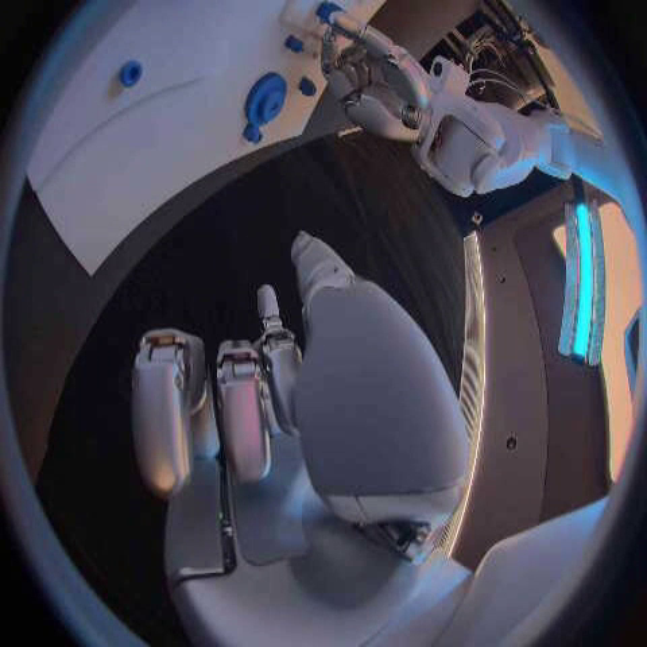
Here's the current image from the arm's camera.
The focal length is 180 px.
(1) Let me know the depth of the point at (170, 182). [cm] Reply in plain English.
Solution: The point at (170, 182) is at a depth of 14.0 centimeters.
